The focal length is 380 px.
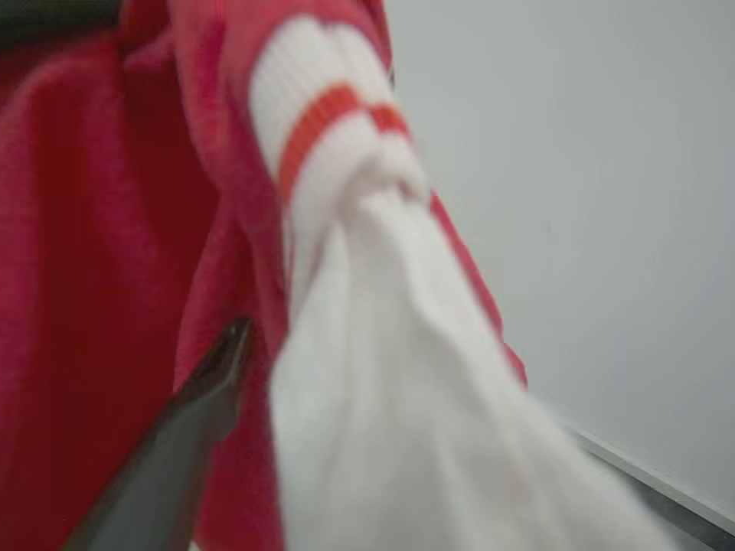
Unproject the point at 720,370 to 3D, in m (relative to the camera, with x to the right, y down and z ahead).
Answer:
(0.422, 0.114, 0.471)

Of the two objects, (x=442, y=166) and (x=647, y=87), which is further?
(x=442, y=166)

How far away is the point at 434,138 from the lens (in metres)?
0.607

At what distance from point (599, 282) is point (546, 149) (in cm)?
19.0

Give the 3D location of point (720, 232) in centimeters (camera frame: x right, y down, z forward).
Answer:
(38.3, -4.7, 43.0)

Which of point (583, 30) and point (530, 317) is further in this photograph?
point (530, 317)

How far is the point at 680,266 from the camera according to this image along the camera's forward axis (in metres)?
0.464

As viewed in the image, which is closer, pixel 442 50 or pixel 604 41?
pixel 604 41

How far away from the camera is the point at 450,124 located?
581mm

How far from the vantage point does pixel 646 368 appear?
52.5 cm

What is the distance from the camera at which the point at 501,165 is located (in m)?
0.557

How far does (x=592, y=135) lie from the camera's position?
0.474m

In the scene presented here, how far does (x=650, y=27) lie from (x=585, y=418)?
0.525 metres

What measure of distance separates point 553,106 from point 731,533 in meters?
0.617

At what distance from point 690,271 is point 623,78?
234 mm

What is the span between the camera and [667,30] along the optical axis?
39.9cm

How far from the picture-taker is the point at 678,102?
414 millimetres

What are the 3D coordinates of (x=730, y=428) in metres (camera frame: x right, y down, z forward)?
(0.449, 0.190, 0.484)

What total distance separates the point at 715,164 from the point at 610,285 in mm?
175

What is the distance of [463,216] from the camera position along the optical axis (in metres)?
0.620

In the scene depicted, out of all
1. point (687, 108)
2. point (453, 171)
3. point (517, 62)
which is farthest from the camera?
point (453, 171)

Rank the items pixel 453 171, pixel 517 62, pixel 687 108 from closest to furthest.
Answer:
pixel 687 108 < pixel 517 62 < pixel 453 171

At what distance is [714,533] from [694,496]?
2.28 inches
